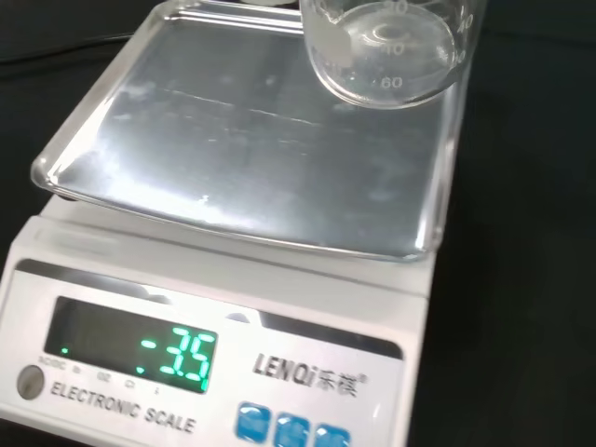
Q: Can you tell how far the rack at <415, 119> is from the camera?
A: Rack not visible
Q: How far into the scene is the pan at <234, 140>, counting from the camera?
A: 11.1 inches
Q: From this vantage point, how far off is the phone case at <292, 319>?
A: Not in view
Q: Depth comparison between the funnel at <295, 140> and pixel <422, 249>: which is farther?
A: No funnel visible
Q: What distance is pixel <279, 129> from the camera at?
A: 11.2 inches
